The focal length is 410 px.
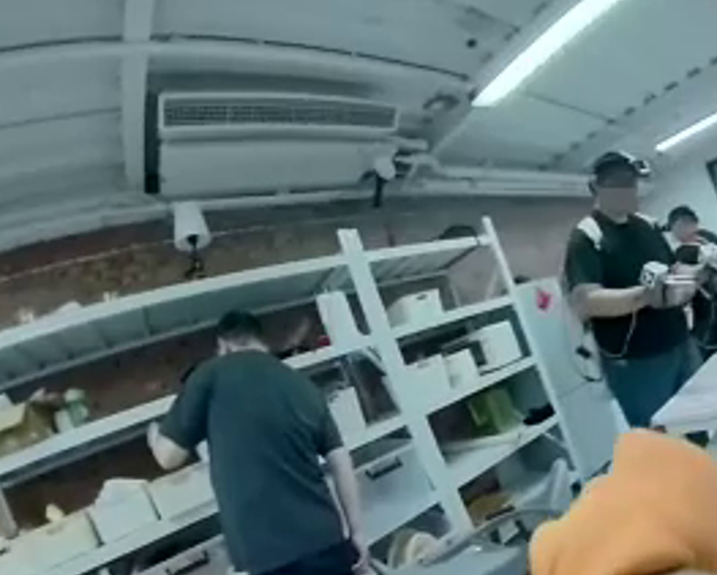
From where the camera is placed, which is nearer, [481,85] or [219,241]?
[481,85]

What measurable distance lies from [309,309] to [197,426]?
1.492 meters

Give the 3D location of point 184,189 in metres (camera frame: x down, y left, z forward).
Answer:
(-0.552, 1.004, 2.500)

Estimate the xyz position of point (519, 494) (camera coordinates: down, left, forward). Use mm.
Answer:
(1374, -966, 2353)

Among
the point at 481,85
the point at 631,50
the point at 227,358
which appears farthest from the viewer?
the point at 631,50

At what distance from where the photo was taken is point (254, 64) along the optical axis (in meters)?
2.162

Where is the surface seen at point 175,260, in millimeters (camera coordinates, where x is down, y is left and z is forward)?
(-165, 1053, 2536)

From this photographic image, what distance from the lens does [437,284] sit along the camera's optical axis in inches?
122.62

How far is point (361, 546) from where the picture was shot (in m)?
1.259

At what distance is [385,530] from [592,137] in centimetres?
411.5

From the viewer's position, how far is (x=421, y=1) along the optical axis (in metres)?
1.935

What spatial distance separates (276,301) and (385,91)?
4.697ft

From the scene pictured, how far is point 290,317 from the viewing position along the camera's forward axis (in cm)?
264.1

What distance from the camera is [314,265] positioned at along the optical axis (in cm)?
211.8

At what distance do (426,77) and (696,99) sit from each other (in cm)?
269.2

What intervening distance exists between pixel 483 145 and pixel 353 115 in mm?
1652

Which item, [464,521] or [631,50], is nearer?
[464,521]

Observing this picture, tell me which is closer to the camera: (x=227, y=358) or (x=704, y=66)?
(x=227, y=358)

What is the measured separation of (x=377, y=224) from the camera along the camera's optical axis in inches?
122.98

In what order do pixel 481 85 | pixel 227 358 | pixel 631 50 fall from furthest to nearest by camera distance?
pixel 631 50 → pixel 481 85 → pixel 227 358

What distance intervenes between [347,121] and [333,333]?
3.861ft

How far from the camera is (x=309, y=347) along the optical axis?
102.28 inches

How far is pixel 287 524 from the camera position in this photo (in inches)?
44.58
